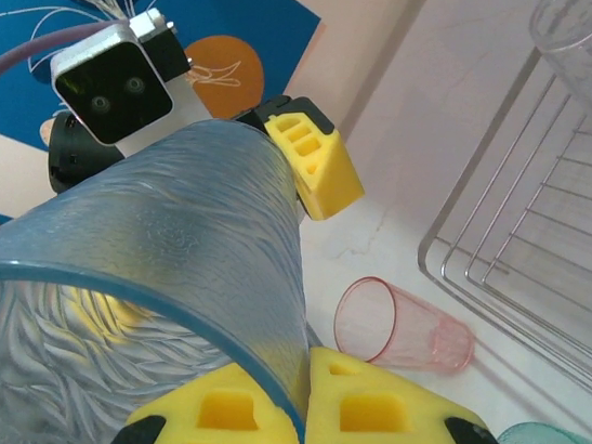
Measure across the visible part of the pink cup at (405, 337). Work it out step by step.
True span: about 15.2 cm
Edge pixels: (338, 304), (465, 366)
Apparent span = sqrt((465 - 338)^2 + (366 - 304)^2) = 141 px
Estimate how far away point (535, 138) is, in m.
0.478
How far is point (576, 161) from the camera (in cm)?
42.8
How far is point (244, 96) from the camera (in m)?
0.759
